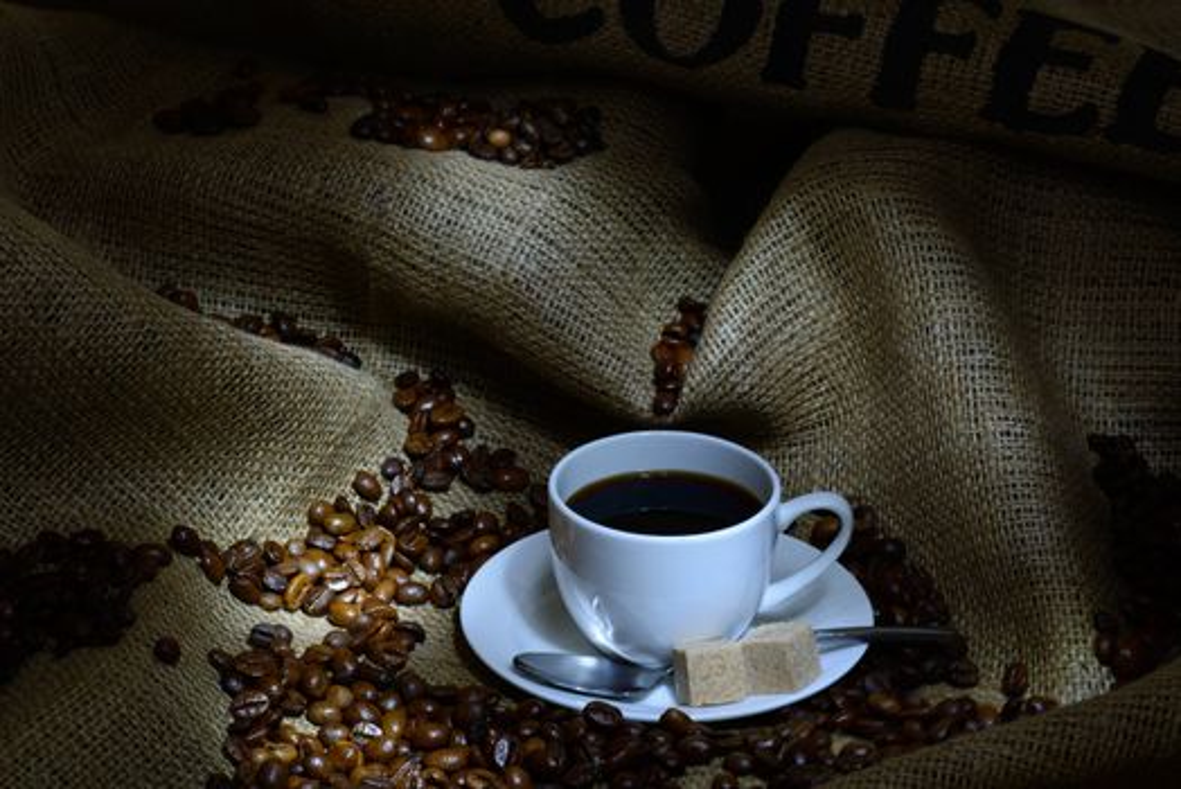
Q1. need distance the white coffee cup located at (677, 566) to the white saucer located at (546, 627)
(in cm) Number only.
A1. 7.5

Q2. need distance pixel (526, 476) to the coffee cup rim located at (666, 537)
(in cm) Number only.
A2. 16.5

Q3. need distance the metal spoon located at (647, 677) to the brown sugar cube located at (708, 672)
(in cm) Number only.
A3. 2.7

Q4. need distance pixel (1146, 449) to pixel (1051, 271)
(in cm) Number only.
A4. 7.7

